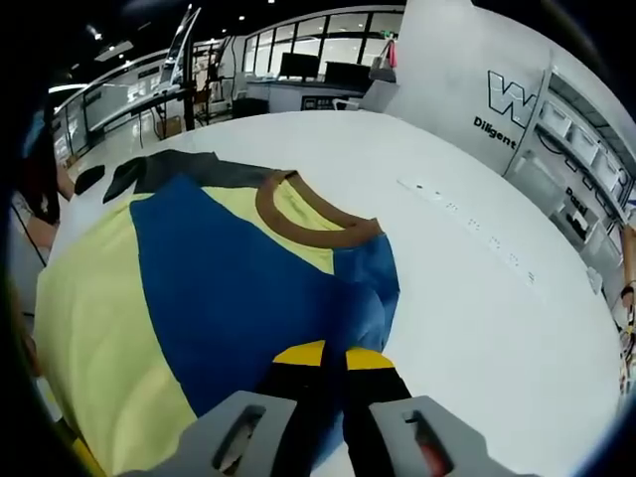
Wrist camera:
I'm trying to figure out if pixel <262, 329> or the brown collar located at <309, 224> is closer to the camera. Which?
pixel <262, 329>
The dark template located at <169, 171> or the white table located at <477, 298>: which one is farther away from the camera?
dark template
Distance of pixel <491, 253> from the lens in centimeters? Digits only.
21.5
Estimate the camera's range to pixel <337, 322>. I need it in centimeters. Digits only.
11.4
